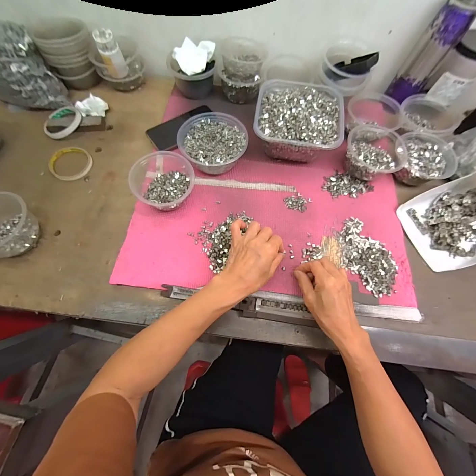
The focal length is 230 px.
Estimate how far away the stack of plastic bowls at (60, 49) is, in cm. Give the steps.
Endpoints: (57, 17), (72, 89)
True span ~ 17.8 cm
Span in pixels = sqrt((72 - 57)**2 + (89 - 17)**2) = 74 px
Depth = focal length * true span / span in pixels = 230 * 17.8 / 74 = 55.3 cm
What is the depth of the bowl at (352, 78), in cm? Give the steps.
Endpoints: (363, 41), (333, 87)
True span ~ 11.9 cm
Span in pixels = sqrt((363 - 333)**2 + (87 - 41)**2) = 55 px
Depth = focal length * true span / span in pixels = 230 * 11.9 / 55 = 49.8 cm
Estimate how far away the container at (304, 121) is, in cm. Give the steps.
Endpoints: (253, 121), (344, 120)
True span ~ 19.5 cm
Span in pixels = sqrt((344 - 253)**2 + (121 - 120)**2) = 91 px
Depth = focal length * true span / span in pixels = 230 * 19.5 / 91 = 49.3 cm
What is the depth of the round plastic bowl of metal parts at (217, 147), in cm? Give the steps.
Endpoints: (176, 142), (248, 142)
True span ~ 15.0 cm
Span in pixels = 248 - 176 = 72 px
Depth = focal length * true span / span in pixels = 230 * 15.0 / 72 = 47.9 cm
